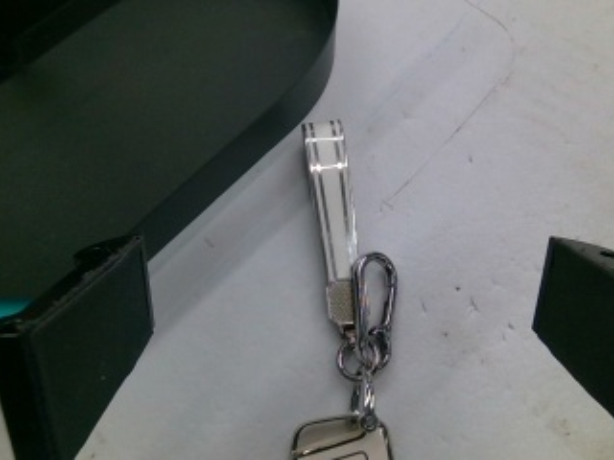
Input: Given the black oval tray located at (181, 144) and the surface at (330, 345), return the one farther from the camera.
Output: black oval tray located at (181, 144)
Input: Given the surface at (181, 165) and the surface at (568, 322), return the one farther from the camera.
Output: surface at (181, 165)
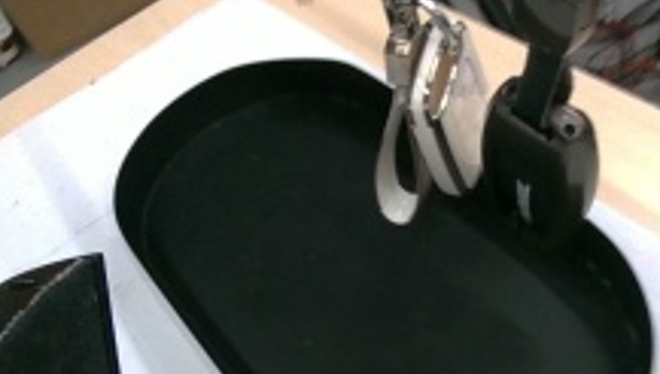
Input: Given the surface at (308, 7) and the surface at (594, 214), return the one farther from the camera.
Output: surface at (308, 7)
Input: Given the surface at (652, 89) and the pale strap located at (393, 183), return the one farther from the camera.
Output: surface at (652, 89)
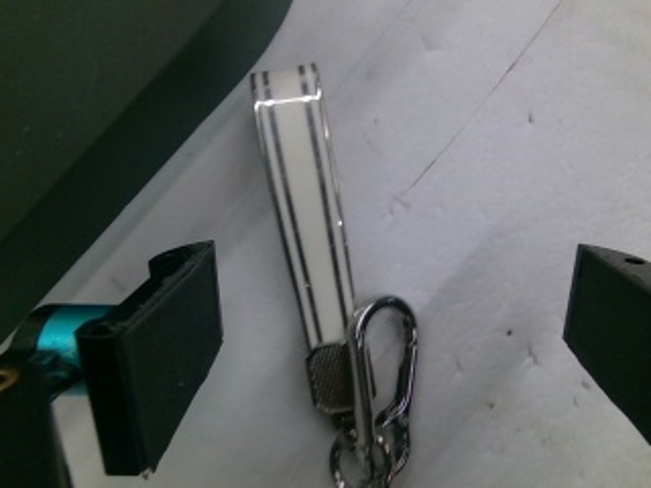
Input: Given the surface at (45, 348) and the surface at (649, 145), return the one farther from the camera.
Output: surface at (649, 145)
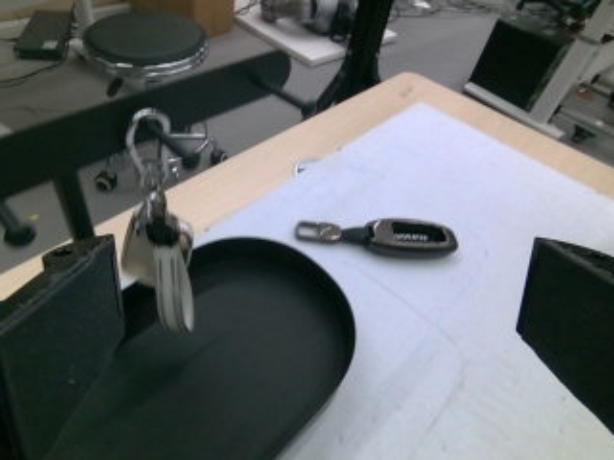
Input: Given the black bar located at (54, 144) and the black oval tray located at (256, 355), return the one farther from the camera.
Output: black oval tray
